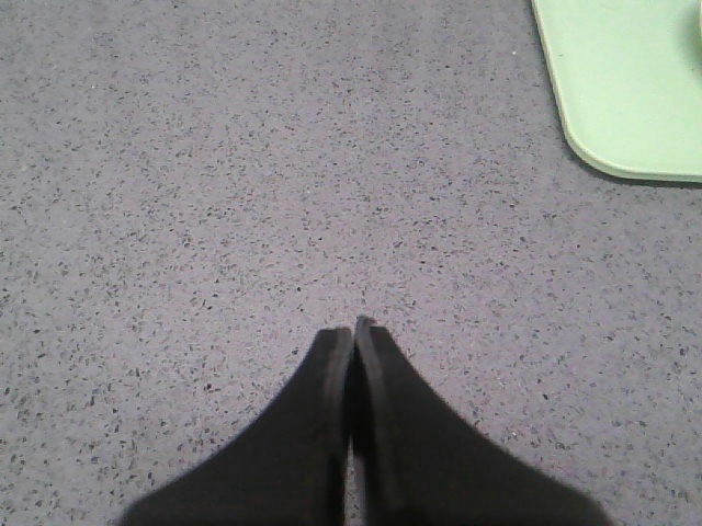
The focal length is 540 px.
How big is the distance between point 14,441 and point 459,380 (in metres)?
0.188

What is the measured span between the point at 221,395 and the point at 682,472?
0.196 m

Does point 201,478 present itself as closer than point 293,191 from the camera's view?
Yes

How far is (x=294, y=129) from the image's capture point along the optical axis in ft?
1.077

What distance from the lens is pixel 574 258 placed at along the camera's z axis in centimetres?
28.2

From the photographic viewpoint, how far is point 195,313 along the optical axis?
256mm

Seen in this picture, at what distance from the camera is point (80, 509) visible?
8.22 inches

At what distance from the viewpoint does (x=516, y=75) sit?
36.5 cm

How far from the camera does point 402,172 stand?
31.1 cm

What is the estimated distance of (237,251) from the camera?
10.89 inches

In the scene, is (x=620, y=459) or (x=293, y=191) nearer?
(x=620, y=459)

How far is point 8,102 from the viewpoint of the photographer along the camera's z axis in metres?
0.334

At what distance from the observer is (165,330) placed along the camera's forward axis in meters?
0.251

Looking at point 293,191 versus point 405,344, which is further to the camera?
point 293,191

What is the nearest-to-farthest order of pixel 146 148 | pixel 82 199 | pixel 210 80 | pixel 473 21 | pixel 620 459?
pixel 620 459 < pixel 82 199 < pixel 146 148 < pixel 210 80 < pixel 473 21

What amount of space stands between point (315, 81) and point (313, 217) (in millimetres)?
112

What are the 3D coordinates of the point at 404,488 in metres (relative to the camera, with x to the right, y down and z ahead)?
(0.006, 0.029, 0.063)

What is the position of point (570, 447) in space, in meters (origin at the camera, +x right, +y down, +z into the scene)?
(0.092, 0.088, 0.228)

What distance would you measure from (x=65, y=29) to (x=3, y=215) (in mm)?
163

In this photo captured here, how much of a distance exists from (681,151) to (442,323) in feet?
0.638

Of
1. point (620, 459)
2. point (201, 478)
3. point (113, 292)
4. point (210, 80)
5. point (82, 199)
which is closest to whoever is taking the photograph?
point (201, 478)

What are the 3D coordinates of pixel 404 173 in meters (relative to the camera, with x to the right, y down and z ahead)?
(0.030, -0.038, 0.311)

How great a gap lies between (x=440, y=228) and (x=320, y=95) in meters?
0.124
